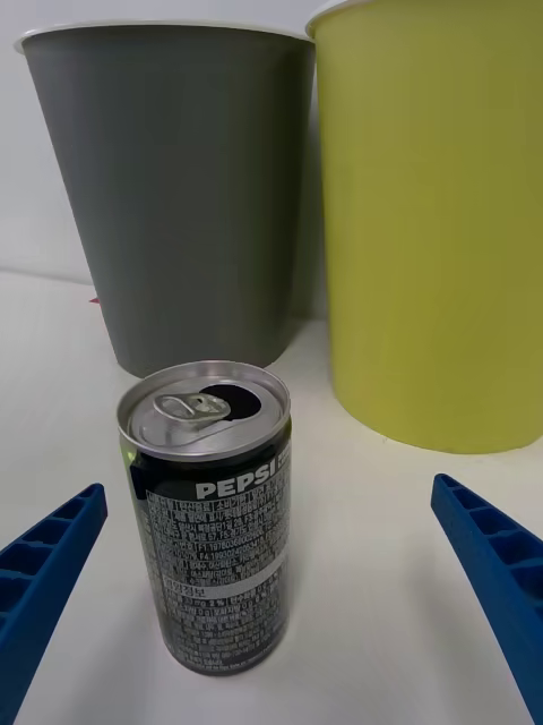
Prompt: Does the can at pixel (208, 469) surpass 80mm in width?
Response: no

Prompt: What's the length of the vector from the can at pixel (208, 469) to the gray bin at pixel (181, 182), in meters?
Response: approximately 0.212m

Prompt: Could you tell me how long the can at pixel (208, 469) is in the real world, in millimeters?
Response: approximately 112mm

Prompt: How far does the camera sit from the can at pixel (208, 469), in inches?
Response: approximately 4.5in

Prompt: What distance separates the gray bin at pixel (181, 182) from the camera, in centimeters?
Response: approximately 27.1cm

